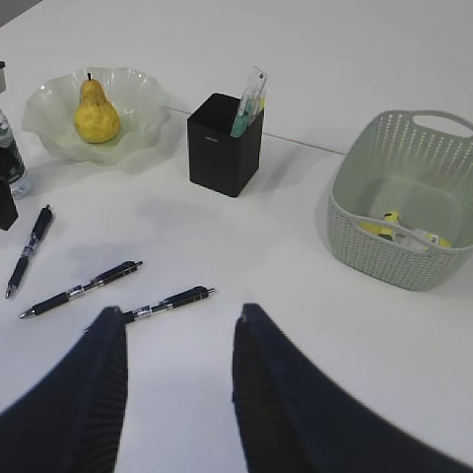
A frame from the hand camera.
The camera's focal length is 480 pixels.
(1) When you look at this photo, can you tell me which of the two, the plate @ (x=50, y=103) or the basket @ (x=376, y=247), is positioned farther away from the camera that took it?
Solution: The farther one is the plate.
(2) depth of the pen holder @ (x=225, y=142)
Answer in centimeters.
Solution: Looks like 58.6 cm.
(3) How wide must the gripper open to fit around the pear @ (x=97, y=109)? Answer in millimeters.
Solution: Roughly 60 mm.
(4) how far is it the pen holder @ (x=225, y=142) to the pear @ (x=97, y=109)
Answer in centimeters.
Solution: Close to 22.2 cm.
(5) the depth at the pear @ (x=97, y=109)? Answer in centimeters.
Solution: I'd estimate 70.5 cm.
